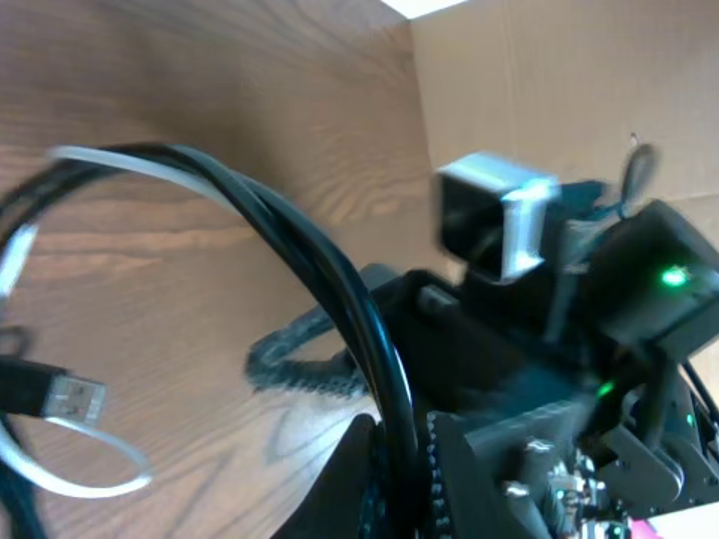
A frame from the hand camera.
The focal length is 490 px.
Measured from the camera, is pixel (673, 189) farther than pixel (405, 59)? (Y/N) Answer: N
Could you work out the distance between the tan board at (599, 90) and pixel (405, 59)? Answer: About 34.8 cm
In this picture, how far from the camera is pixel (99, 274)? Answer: About 36.4 cm
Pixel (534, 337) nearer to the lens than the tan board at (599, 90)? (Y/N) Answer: Y
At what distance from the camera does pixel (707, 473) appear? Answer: About 23.8 cm
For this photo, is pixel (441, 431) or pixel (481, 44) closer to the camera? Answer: Pixel (441, 431)
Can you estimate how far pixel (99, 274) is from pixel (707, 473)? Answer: About 40.2 cm
